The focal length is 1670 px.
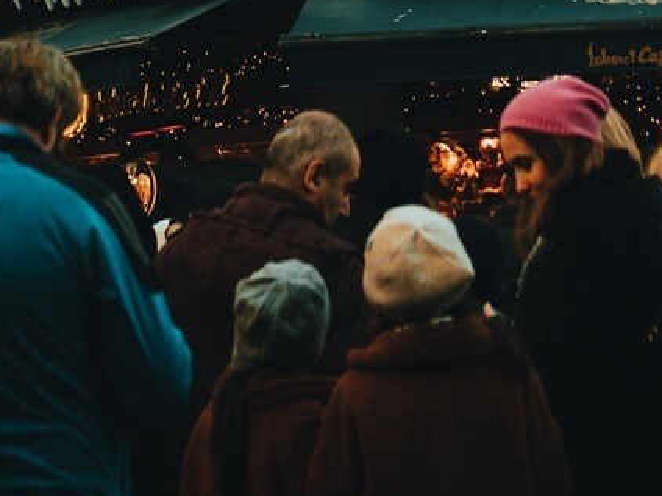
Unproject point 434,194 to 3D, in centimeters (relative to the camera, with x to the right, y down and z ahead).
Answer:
(75, -39, 1202)

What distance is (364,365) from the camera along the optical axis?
412 cm

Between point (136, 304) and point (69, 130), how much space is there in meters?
0.70

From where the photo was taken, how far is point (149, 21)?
11984 mm

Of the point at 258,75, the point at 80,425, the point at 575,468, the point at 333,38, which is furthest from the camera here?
the point at 258,75

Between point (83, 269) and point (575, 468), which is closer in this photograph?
point (83, 269)

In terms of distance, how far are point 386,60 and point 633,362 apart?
22.5 ft

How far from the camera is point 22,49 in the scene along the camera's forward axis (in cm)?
373

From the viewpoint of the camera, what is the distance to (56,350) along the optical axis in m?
3.35

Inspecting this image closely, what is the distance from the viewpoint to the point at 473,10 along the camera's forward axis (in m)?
11.1

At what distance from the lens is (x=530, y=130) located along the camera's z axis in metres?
4.48

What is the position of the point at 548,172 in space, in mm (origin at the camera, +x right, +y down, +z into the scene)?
(590, -206, 4501)

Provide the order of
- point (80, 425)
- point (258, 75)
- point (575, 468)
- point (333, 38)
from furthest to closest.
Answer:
1. point (258, 75)
2. point (333, 38)
3. point (575, 468)
4. point (80, 425)

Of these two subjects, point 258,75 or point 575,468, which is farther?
point 258,75

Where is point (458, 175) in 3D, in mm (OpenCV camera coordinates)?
(939, -537, 12312)

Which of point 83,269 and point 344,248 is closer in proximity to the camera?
point 83,269

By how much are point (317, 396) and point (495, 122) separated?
815 centimetres

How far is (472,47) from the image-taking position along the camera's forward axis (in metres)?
10.8

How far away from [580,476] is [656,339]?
0.41 metres

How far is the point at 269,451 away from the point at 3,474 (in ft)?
3.68

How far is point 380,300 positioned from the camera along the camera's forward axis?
13.6ft

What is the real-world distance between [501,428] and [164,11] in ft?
27.8

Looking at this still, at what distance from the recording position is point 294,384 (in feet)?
14.2
